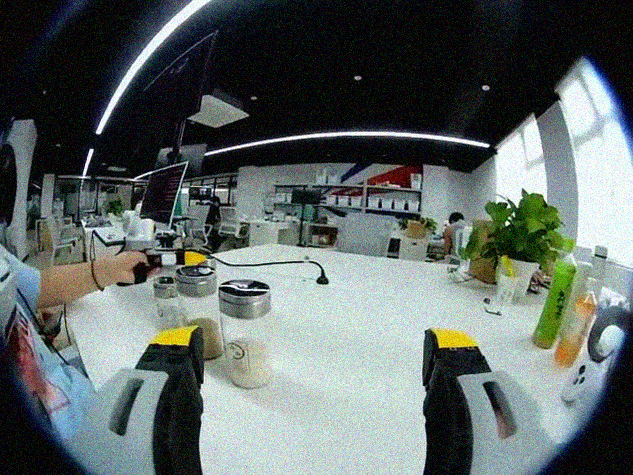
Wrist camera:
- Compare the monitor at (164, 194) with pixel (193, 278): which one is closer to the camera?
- Pixel (193, 278)
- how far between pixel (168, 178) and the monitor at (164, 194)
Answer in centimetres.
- Approx. 6.3 centimetres
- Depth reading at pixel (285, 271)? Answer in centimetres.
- Approx. 71.4 centimetres
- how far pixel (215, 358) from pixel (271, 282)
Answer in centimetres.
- Approx. 35.6 centimetres
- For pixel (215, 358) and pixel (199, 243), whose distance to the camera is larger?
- Pixel (199, 243)
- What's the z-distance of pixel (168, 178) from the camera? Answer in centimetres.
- Approx. 62.3 centimetres
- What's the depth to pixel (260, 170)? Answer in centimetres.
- Approx. 533.5 centimetres
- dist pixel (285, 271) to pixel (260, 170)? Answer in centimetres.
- Approx. 518.7 centimetres
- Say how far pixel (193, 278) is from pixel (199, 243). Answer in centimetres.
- Approx. 285.4 centimetres
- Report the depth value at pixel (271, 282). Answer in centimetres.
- Approx. 57.8 centimetres
